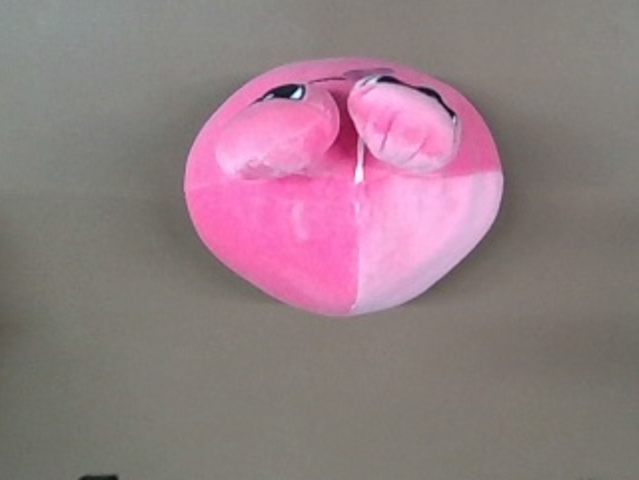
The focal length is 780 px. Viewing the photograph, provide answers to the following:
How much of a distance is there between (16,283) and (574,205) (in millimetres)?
398

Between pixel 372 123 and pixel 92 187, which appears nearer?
pixel 372 123

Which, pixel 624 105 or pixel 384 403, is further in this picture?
pixel 384 403

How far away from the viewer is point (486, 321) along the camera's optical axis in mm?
550

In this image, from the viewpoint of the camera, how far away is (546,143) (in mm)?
516

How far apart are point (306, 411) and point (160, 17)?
11.64 inches

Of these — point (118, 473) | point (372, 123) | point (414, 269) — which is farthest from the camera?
point (118, 473)

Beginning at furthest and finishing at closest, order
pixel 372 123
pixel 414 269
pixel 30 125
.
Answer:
pixel 30 125 > pixel 414 269 > pixel 372 123

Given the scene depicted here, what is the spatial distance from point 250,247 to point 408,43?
0.187m

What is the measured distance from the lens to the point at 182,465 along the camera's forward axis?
60.0 cm

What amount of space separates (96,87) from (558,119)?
31.3 cm

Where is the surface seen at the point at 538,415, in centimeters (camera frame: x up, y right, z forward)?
(-13.0, 16.3, 56.3)

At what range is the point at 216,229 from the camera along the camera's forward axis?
433 millimetres

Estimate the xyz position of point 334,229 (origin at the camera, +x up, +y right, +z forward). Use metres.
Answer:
(0.006, 0.009, 0.402)

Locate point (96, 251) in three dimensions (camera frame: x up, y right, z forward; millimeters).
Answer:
(-7, -155, 566)

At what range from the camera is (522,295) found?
0.542 meters

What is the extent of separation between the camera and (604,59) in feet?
1.634

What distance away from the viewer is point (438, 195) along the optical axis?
40.8 cm

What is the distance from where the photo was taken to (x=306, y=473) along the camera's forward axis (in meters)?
0.592

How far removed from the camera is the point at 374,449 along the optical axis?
582mm

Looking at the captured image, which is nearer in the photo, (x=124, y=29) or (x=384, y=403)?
(x=124, y=29)

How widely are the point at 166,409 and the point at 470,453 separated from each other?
0.228m

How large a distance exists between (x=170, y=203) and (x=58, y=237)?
0.084 metres
